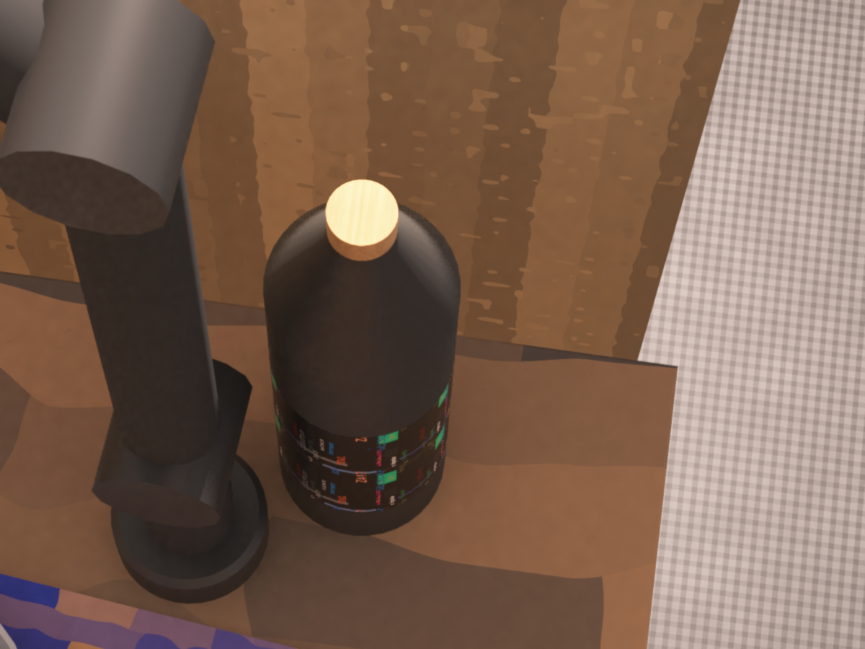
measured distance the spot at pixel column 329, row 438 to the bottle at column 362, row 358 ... 9.7 centimetres
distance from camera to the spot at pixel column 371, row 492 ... 122.3 centimetres
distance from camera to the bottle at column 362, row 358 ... 106.7 centimetres
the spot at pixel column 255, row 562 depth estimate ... 126.6 centimetres
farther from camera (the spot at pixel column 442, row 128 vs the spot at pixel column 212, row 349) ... the spot at pixel column 442, row 128
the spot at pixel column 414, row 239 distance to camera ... 105.8 centimetres
